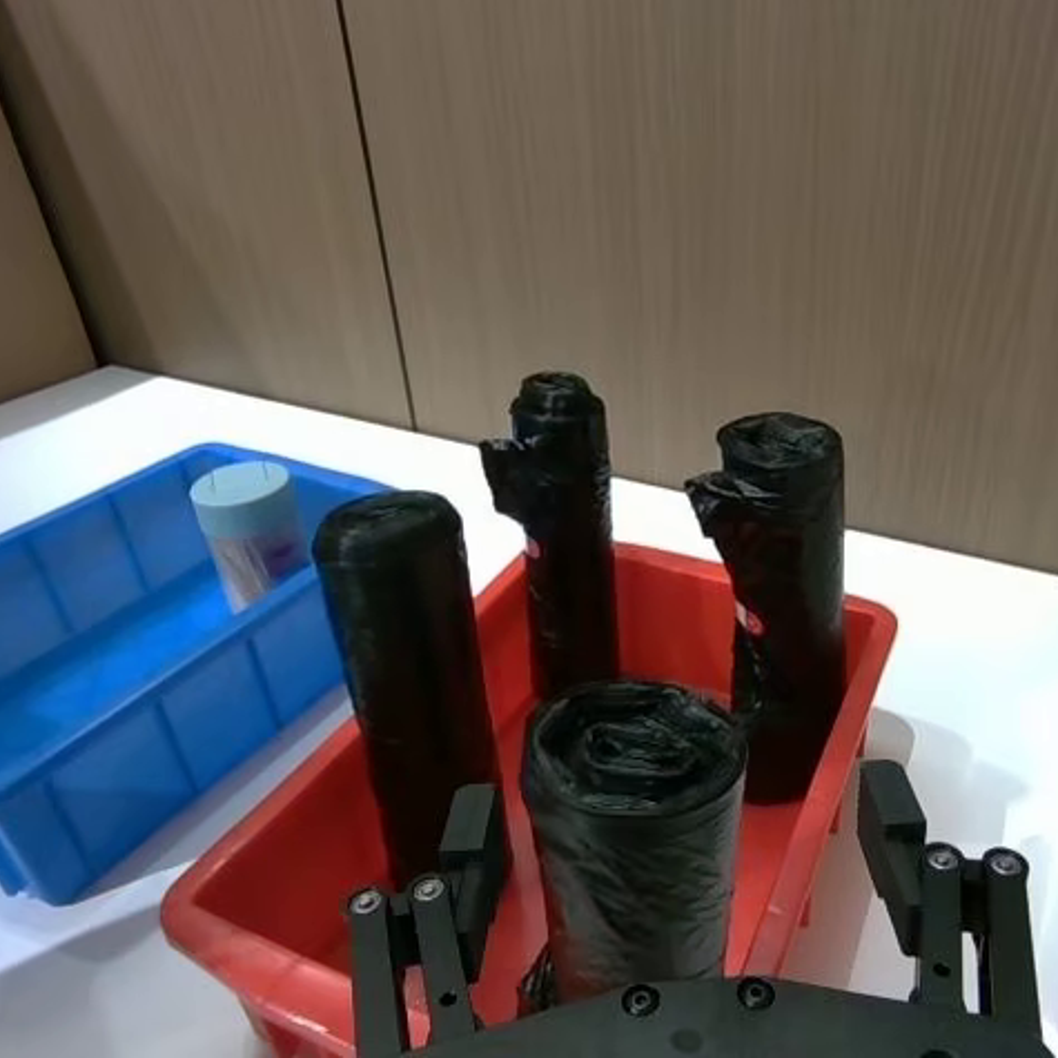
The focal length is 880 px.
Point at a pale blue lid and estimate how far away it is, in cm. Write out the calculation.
Pixel: (248, 531)
Edges: (195, 509), (289, 492)
Size in pixels = sqrt((289 - 195)^2 + (509 - 492)^2) = 96 px
True size: about 4.6 cm
Distance from the camera = focal length * true size / size in pixels = 880 * 4.6 / 96 = 42.2 cm
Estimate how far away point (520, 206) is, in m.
0.573
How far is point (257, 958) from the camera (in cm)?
24.3
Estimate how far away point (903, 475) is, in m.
0.543
